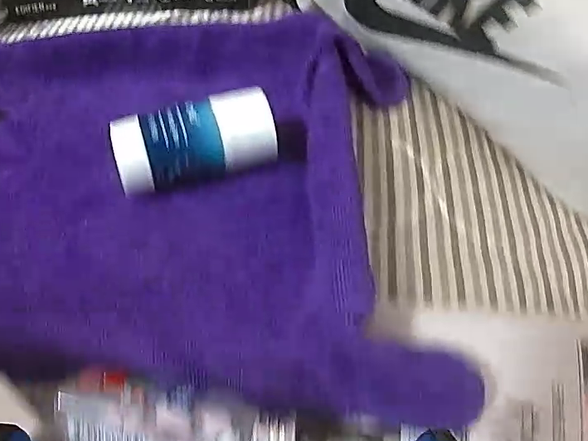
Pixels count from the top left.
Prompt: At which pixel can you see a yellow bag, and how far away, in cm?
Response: I can't answer that: there isn't a yellow bag in the photo.

Prompt: Where in the image do you see a purple towel, and how far from the camera (in cm)?
Response: x=63, y=227, 24 cm

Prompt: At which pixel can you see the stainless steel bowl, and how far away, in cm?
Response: I can't find the stainless steel bowl in this picture.

Prompt: How far should the jaws open to grab the bottle? Roughly is fine.
Response: I'd say 4 cm.

